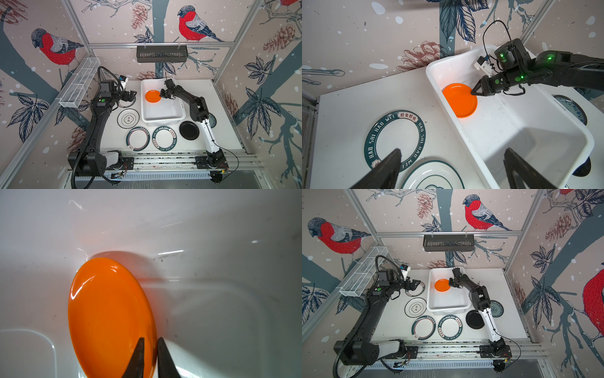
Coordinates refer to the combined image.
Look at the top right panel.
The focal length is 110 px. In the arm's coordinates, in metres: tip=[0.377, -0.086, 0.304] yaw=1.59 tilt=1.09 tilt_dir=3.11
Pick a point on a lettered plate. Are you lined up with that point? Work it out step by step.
Lettered plate: at (395, 139)
Spot straight below the gripper: (442, 168)
Gap right in the image ≈ -0.161 m
Gap up in the image ≈ 0.075 m
Image right, in the arm's axes = (cos(yaw), sin(yaw)) = (cos(1.59), sin(1.59)) = (-0.019, 1.000)
Image up, in the arm's axes = (-sin(yaw), cos(yaw)) = (-1.000, -0.019)
Move = gap right · image right + gap up · image up = -0.161 · (-0.019, 1.000) + 0.075 · (-1.000, -0.019) = (-0.072, -0.162) m
Target = tip + move = (0.377, -0.086) + (-0.072, -0.162) = (0.305, -0.248) m
Length of the move = √((-0.072)² + (-0.162)²) = 0.177 m
Lined up (within 0.02 m)? 0.177 ≥ 0.02, so no
